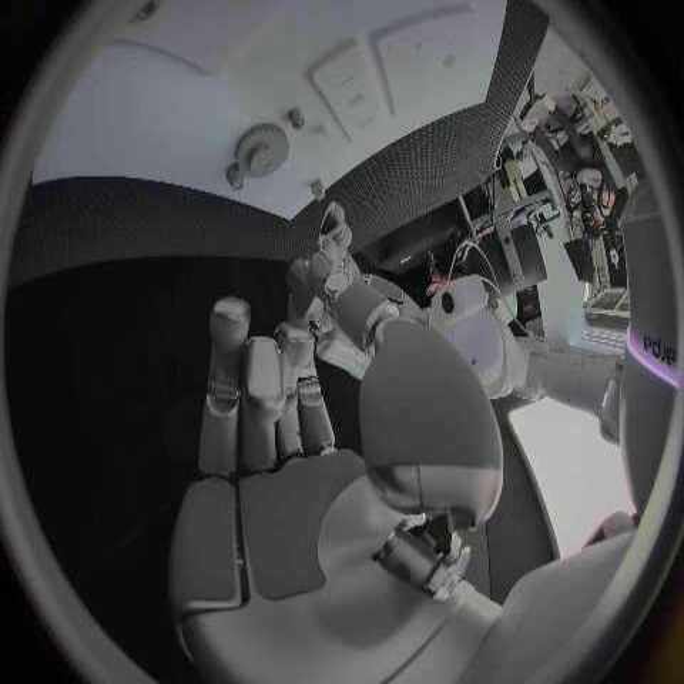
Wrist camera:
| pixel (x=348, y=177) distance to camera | 28.7 centimeters. |
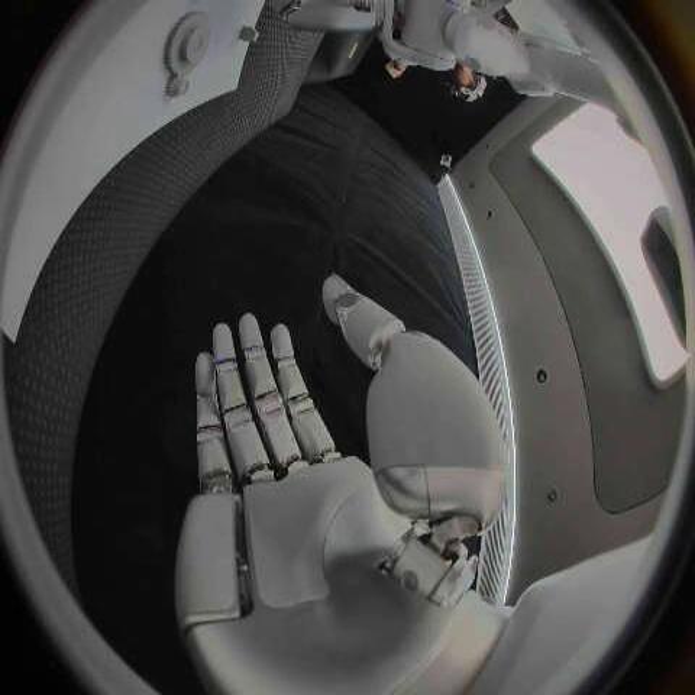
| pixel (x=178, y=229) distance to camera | 23.2 centimeters. |
